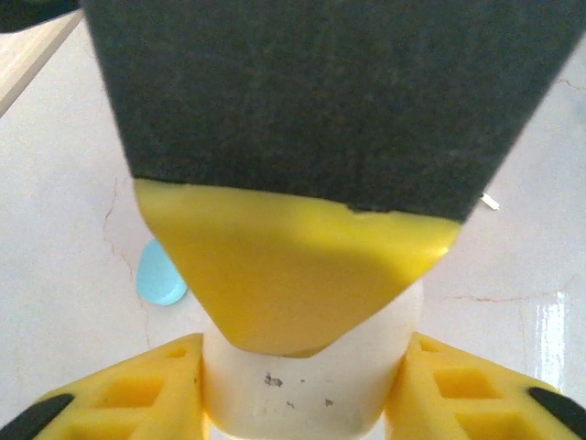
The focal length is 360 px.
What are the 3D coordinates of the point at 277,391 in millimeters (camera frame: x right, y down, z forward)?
(-3, 34, 69)

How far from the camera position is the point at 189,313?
30.6 centimetres

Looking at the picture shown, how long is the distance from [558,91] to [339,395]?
40.2 cm

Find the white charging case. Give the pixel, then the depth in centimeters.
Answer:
(293, 399), 6.9 centimeters

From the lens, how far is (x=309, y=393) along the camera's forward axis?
0.226ft

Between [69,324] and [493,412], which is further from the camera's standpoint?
[69,324]

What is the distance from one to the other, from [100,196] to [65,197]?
0.139ft

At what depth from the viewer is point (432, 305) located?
278 millimetres

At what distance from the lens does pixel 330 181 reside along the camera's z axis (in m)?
0.037

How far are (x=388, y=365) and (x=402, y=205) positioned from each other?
0.150 ft

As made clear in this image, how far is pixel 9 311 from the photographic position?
33.4 centimetres

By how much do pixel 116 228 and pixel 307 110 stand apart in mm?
368

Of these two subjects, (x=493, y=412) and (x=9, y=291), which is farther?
(x=9, y=291)

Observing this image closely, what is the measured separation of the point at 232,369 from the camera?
0.231 feet

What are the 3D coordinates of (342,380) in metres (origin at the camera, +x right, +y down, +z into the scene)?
(0.009, 0.031, 0.069)

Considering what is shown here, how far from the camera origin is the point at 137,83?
1.33 inches

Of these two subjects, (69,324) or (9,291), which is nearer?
(69,324)

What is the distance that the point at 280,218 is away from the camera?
0.125ft
